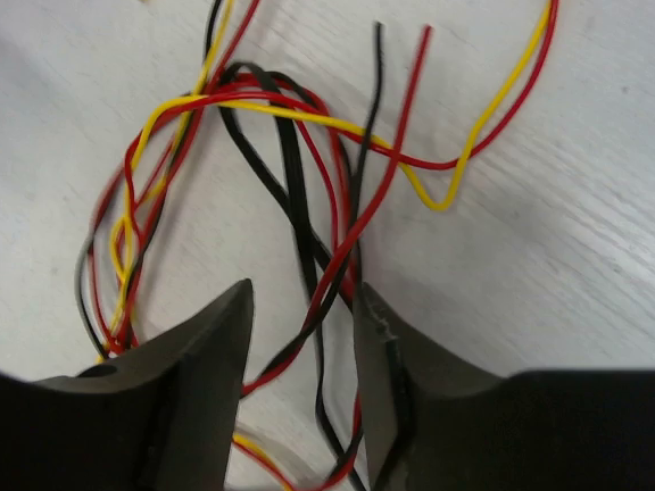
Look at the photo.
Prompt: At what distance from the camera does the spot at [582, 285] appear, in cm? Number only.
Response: 16.2

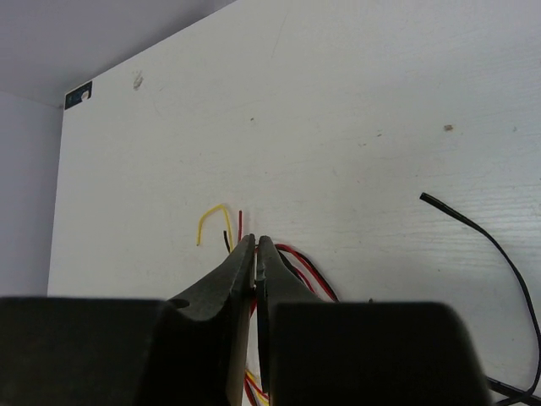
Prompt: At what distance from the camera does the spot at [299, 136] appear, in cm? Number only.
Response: 34.7

